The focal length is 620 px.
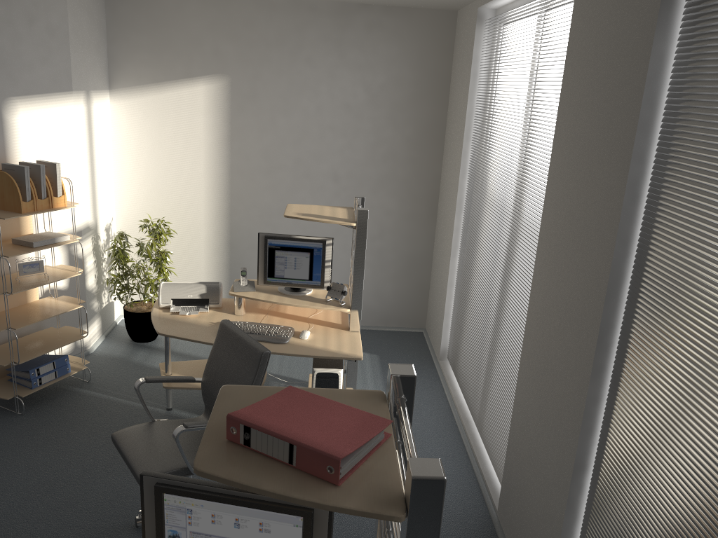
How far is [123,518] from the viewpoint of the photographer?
11.0ft

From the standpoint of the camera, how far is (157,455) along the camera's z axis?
3.00 metres

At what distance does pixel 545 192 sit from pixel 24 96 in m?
3.59

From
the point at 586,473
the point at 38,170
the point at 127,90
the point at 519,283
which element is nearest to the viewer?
the point at 586,473

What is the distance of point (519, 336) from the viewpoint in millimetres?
3496

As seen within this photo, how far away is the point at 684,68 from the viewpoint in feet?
6.57

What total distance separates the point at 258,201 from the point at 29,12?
231cm

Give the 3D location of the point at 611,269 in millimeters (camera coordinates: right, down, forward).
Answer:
(931, 1, 2296)

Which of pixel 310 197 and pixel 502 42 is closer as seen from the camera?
pixel 502 42

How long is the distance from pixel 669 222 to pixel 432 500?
1311mm

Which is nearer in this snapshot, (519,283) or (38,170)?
(519,283)

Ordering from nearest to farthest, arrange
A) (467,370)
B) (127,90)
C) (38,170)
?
(38,170) → (467,370) → (127,90)

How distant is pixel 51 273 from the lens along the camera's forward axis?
4.47 meters

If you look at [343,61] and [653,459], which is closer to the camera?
[653,459]

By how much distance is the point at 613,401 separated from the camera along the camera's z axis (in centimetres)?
236

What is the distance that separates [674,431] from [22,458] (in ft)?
11.9

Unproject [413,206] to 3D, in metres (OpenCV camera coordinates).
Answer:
(0.51, -0.59, 5.86)

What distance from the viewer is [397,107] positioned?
5593mm

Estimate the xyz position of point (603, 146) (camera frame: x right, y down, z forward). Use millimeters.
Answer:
(946, -476, 2406)

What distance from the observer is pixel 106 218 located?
555 cm

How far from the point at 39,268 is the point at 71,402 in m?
0.99

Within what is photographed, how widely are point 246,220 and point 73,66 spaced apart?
1.92m

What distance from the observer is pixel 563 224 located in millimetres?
2769
